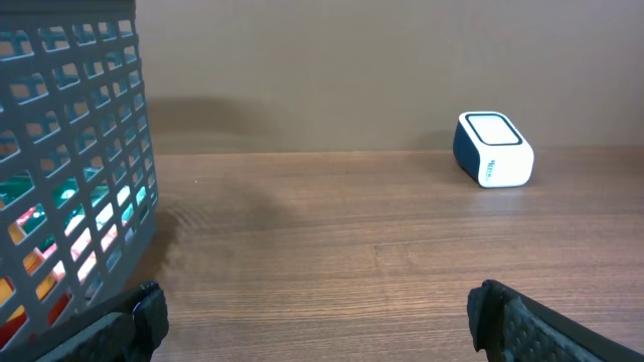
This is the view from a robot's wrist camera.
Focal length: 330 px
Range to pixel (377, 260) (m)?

0.370

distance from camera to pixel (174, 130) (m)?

0.603

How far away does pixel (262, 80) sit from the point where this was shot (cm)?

56.8

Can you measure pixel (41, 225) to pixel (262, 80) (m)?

0.426

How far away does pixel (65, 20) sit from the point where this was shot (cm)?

21.8

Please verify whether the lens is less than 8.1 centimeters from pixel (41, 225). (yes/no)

No

